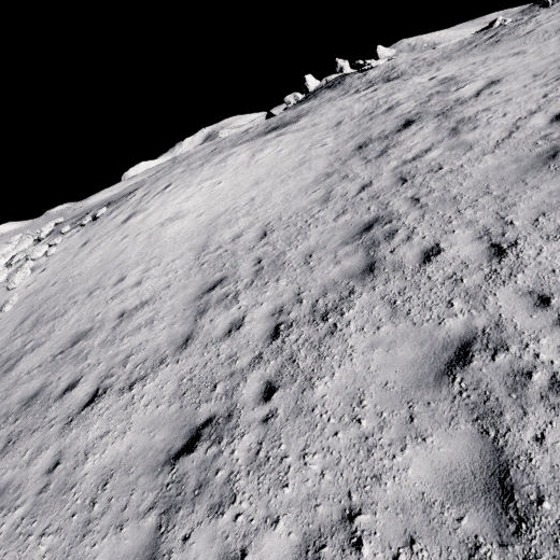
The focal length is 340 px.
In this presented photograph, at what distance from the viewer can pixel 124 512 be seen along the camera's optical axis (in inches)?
188

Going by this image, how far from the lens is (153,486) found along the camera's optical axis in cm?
492

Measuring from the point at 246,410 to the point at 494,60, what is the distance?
74.0 feet

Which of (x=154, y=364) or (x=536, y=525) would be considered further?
(x=154, y=364)

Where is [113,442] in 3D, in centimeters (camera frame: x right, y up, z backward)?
(-290, -281, -588)

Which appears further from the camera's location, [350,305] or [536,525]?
[350,305]

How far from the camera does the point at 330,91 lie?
37.2 m

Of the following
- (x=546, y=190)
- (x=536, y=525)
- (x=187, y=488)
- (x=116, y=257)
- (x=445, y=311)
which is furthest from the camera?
(x=116, y=257)

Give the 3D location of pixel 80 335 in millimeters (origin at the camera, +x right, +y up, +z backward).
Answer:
(-5611, -1547, -9438)

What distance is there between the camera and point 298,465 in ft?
14.3

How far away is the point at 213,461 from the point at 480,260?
17.7 ft

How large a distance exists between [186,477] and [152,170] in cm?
3566

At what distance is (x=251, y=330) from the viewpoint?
690 cm

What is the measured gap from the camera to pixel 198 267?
32.6ft

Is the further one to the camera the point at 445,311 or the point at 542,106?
the point at 542,106

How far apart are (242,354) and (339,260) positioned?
2982 mm

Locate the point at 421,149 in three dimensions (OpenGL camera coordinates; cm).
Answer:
(439, 408, -1090)

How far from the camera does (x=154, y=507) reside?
465cm

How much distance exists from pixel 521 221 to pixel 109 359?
901 centimetres

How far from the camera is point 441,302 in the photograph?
18.4 ft

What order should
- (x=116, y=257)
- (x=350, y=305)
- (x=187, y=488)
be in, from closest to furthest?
(x=187, y=488) < (x=350, y=305) < (x=116, y=257)

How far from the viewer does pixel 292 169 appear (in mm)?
13439

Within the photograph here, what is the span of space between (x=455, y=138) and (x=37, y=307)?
1507 centimetres
